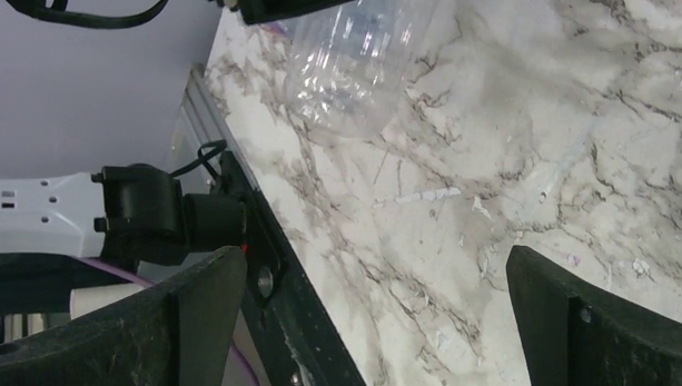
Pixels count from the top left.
closer one? the point at (668, 151) / the point at (643, 345) Answer: From the camera's viewpoint, the closer of the point at (668, 151) and the point at (643, 345) is the point at (643, 345).
Estimate how far the point at (316, 175) lies from the point at (295, 302) in the physical scene. Answer: Taking depth into account, the point at (295, 302) and the point at (316, 175) are 124 mm apart.
Along the viewing direction, how far away is the point at (423, 35)? Answer: The point at (423, 35) appears at a camera distance of 332 mm.
The point at (451, 199) is it farther from camera than the point at (313, 298)? Write 1 for yes and 0 for no. Answer: 0
Report the depth value at the point at (316, 175). Answer: The distance from the camera to the point at (316, 175) is 440 mm.
What's the depth to the point at (295, 302)? Answer: In camera coordinates, the point at (295, 302) has a depth of 465 mm.
